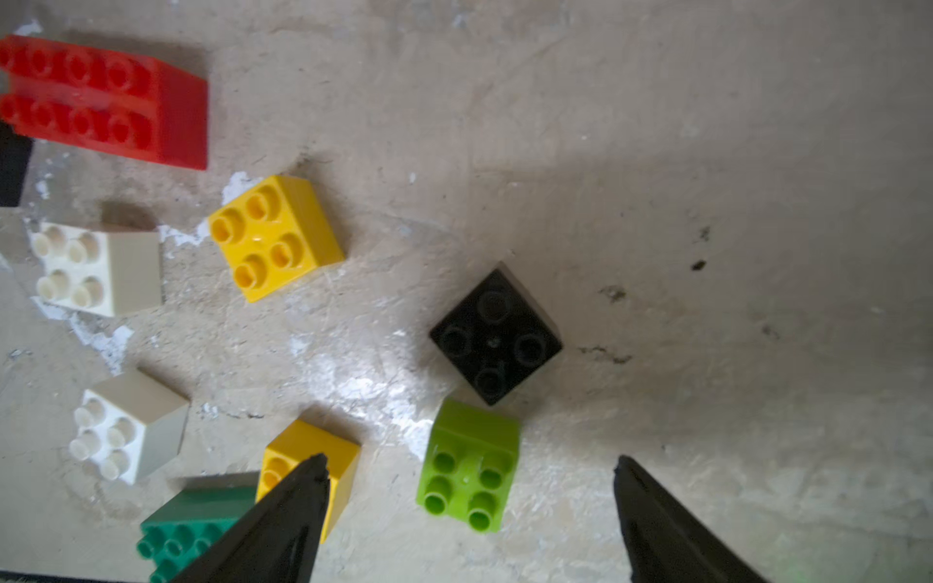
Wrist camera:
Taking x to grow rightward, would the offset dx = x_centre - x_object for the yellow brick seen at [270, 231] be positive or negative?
positive
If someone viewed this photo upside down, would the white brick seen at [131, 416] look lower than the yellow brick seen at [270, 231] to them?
no
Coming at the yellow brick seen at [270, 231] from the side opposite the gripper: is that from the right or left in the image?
left
